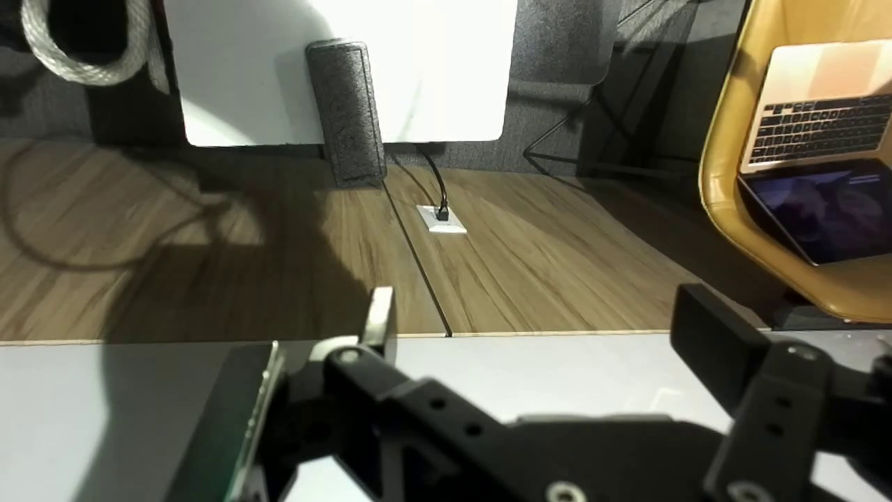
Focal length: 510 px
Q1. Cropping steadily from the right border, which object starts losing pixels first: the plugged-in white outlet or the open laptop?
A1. the open laptop

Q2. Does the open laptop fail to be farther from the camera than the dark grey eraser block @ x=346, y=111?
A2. no

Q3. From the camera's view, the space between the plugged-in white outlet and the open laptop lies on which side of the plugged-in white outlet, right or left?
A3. right

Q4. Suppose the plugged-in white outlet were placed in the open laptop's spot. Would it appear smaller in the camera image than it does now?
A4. no

